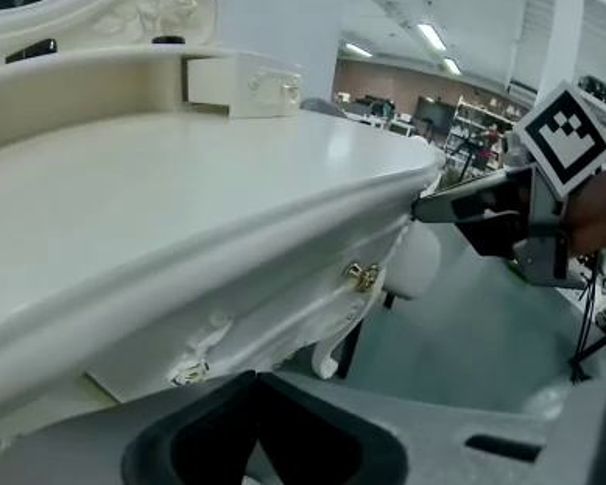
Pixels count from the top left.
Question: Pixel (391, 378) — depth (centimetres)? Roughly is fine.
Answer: Looking through the camera, pixel (391, 378) is about 84 centimetres away.

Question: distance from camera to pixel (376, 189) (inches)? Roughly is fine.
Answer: Seen from the camera, pixel (376, 189) lies at a depth of 6 inches.

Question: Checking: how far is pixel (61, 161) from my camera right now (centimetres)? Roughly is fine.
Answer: In this image, the depth of pixel (61, 161) is roughly 11 centimetres.

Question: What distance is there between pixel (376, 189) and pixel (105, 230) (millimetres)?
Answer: As the crow flies, pixel (376, 189) to pixel (105, 230) is 137 millimetres.

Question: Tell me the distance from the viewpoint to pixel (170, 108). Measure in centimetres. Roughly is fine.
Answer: Pixel (170, 108) sits 28 centimetres from the camera.

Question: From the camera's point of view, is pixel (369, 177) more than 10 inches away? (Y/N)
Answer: N

